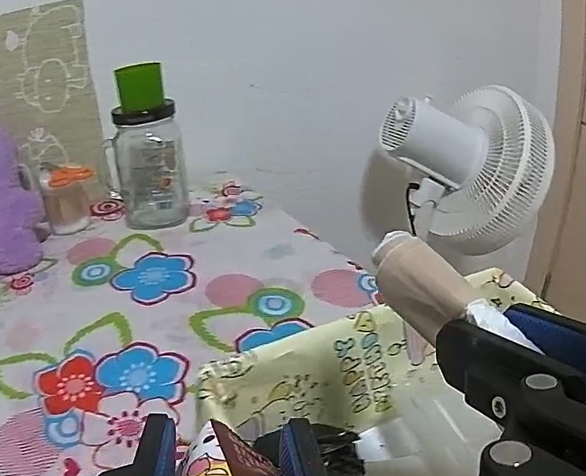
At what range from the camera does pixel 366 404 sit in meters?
0.265

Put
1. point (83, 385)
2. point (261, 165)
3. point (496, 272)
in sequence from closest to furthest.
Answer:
point (496, 272)
point (83, 385)
point (261, 165)

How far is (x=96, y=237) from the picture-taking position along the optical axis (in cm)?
54.4

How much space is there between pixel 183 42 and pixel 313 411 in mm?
547

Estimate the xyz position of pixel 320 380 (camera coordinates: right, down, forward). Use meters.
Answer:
(0.015, 0.070, 0.240)

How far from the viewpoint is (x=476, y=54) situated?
930 mm

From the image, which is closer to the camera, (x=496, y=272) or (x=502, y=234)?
(x=496, y=272)

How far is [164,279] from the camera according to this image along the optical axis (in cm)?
45.9

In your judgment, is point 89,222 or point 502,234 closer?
point 89,222

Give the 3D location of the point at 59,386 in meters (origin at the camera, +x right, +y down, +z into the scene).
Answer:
(-0.174, 0.109, 0.328)

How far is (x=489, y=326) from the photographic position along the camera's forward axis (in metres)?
0.130

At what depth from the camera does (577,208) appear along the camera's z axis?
1.105m

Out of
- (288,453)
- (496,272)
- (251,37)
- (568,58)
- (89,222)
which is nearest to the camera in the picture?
(288,453)

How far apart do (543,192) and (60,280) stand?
65.3 centimetres

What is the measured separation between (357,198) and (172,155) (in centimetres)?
44.9

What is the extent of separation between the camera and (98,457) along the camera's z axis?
27.4cm

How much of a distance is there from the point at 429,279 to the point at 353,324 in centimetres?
10.4

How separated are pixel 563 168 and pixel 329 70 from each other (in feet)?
2.357

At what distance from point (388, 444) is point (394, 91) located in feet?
2.361

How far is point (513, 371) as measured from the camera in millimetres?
107

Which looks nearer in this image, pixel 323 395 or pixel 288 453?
pixel 288 453

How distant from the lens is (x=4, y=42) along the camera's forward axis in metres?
0.500

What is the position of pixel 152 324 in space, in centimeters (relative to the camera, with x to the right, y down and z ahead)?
(-11.8, 7.2, 39.9)
